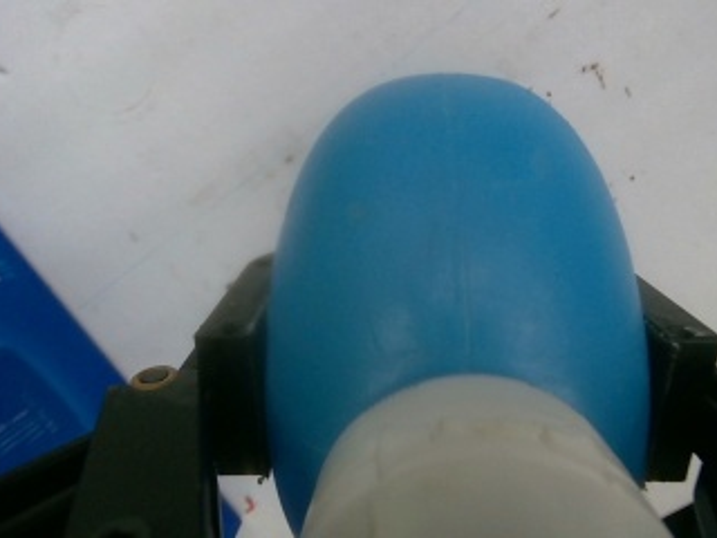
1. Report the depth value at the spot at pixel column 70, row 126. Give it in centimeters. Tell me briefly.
Maybe 25.2 centimeters.
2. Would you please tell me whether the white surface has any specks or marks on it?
Yes, there are small dark specks and faint smudges on the white surface.
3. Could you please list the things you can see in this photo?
I can see a rounded blue object with a whitish cap-like part, black gripper jaws, a darker blue item at the left edge, and a marked white surface.
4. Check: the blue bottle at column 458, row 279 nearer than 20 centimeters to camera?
yes
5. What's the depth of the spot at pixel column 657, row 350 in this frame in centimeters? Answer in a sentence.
It's roughly 7.5 centimeters from the lens.
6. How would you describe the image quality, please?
The image is rather soft and slightly blurry, with muted, diffuse lighting.
